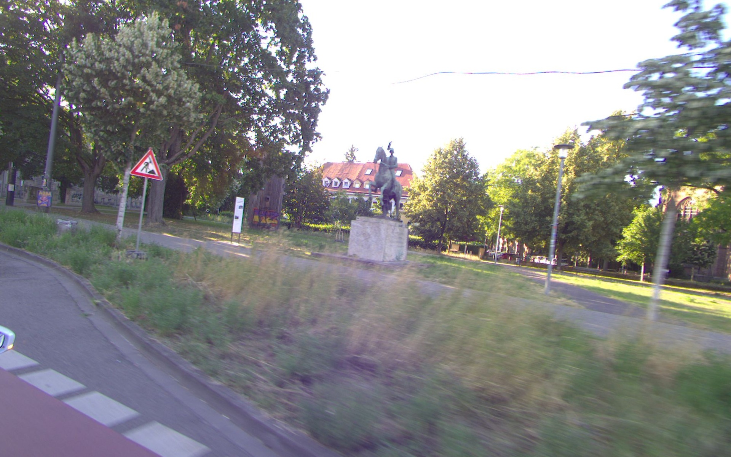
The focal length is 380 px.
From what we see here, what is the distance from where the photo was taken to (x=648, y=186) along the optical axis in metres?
5.73

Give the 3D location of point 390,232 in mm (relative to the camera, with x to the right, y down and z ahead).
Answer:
(987, -275, 16014)

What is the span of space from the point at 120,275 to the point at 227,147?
17461mm

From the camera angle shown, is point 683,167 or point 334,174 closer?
point 683,167

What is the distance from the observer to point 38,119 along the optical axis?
22.9 meters

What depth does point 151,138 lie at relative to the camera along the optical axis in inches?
448

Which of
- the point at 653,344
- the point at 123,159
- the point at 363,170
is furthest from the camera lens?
the point at 363,170

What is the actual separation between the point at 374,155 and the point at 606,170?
35.4ft

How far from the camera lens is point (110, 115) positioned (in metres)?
10.5

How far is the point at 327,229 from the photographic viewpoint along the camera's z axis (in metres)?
56.2

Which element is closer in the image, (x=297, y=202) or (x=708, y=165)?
(x=708, y=165)

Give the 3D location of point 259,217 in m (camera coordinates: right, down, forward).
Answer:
(-11.16, -2.09, 38.77)

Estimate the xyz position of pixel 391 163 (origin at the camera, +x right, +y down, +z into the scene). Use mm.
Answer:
(1120, -3310, 17115)

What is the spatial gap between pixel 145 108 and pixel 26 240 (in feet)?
14.8

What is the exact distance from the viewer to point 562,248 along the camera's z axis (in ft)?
120

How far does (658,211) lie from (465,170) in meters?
17.1

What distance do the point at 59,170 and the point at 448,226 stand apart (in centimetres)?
3814

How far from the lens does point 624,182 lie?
5.88 meters

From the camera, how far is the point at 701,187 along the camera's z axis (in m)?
4.81

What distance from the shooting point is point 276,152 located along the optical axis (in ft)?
70.1

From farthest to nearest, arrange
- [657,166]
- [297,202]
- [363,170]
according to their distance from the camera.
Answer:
1. [363,170]
2. [297,202]
3. [657,166]

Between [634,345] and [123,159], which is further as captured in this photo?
[123,159]

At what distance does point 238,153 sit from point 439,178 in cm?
2181
